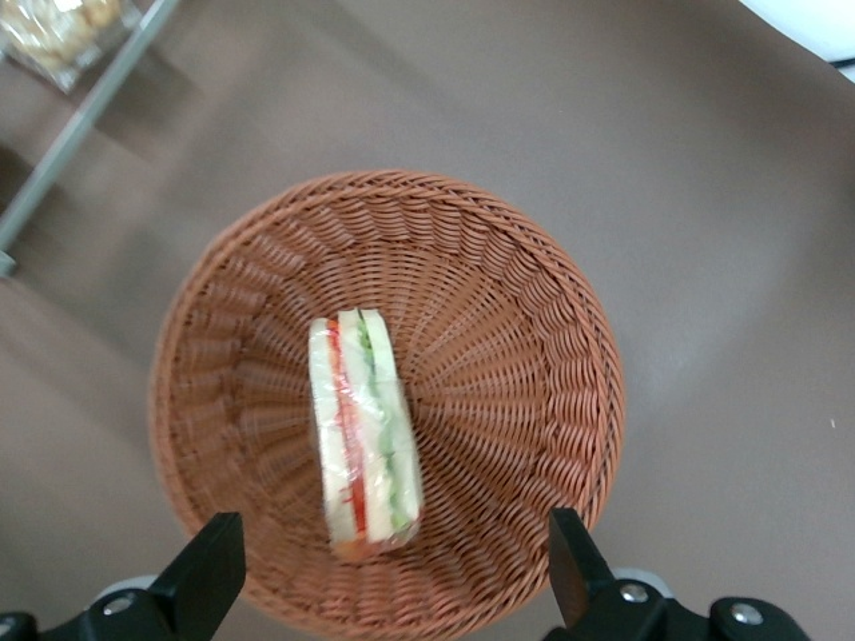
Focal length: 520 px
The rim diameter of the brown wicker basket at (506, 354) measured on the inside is 27.4cm.
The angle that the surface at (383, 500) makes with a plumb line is 77 deg.
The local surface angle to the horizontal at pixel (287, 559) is 59 deg.
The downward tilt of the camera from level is 88 deg.
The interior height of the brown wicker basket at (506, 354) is 4.5cm.
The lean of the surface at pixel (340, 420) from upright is 57 deg.
